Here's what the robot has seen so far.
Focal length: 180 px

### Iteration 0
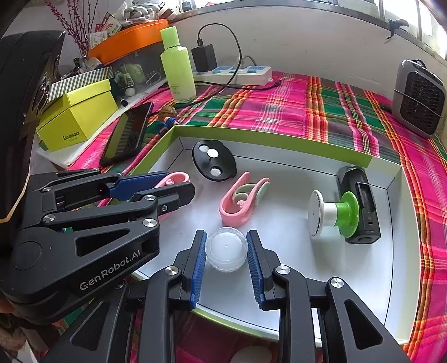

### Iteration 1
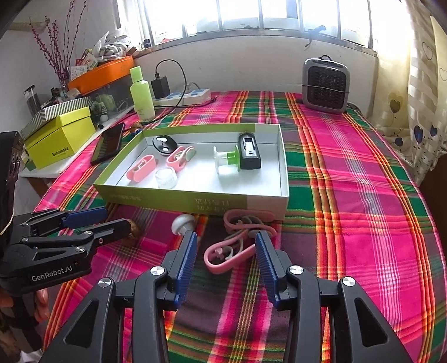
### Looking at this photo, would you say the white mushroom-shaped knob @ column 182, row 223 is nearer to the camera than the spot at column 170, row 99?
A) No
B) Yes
B

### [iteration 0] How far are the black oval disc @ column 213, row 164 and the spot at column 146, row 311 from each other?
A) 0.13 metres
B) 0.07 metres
A

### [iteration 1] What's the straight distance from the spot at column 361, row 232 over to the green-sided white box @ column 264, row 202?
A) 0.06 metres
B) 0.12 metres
B

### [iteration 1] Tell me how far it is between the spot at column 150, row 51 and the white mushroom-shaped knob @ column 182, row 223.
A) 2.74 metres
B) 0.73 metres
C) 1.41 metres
B

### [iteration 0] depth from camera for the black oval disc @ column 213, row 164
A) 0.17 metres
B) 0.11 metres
A

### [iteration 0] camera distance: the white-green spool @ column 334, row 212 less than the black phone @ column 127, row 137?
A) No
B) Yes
B

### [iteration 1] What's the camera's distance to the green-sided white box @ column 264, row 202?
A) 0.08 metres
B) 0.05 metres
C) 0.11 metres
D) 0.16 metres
D

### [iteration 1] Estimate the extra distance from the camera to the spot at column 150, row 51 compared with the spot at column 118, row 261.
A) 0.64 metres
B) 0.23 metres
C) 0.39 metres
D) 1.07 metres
C

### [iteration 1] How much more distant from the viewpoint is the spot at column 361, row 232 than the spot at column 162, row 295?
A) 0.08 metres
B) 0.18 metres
A

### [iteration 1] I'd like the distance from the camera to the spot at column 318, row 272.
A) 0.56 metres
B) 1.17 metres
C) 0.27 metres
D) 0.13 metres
D

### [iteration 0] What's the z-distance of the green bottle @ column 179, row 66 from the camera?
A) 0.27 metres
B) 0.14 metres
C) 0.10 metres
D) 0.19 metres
A

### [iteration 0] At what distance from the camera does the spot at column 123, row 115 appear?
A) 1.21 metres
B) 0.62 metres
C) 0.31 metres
C

